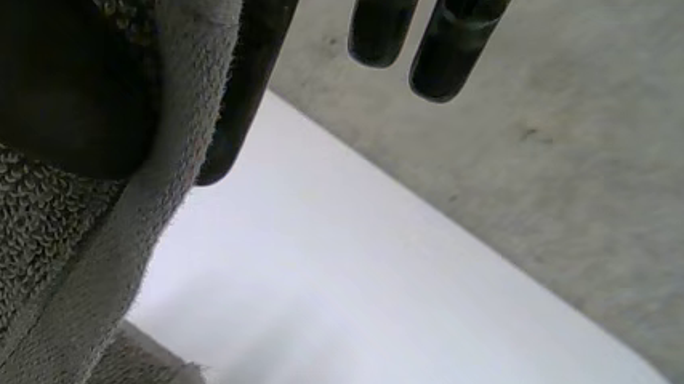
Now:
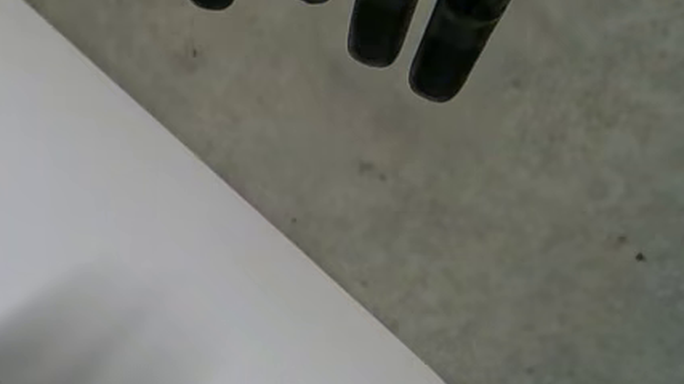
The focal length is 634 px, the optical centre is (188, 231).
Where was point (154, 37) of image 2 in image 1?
[291, 31]
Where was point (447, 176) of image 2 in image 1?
[628, 132]
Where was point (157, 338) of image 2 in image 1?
[316, 318]
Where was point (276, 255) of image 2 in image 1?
[436, 234]
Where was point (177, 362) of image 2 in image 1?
[337, 340]
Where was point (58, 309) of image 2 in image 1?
[218, 292]
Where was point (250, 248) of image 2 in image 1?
[407, 229]
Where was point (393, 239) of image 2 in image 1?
[568, 207]
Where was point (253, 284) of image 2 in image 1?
[413, 264]
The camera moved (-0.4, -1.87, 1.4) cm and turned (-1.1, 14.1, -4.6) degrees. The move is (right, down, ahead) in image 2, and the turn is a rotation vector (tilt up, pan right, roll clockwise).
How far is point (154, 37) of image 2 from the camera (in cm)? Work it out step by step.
Same point in image 1: (291, 31)
Lens distortion: small
With the camera's turn undone = (291, 31) rotated by (1.1, -14.1, 4.6) degrees = (150, 23)
Shift in y = 23 - 37 = -14 px
Pixels from centre = 23 - 231 = -208 px
Depth = (focal length × move down - pixels from centre × move ahead) / shift = (634 × (-1.87) - (-208) × 1.4) / (-14) = (-1185.58 - (-291.2)) / (-14) = -894.38 / (-14) = 63.9 cm
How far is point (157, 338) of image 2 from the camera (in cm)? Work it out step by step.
Same point in image 1: (316, 318)
Lens distortion: small
With the camera's turn undone = (316, 318) rotated by (1.1, -14.1, 4.6) degrees = (152, 308)
Shift in y = 308 - 338 = -30 px
Pixels from centre = 308 - 231 = 77 px
Depth = (focal length × move down - pixels from centre × move ahead) / shift = (634 × (-1.87) - 77 × 1.4) / (-30) = (-1185.58 - 107.8) / (-30) = -1293.38 / (-30) = 43.1 cm
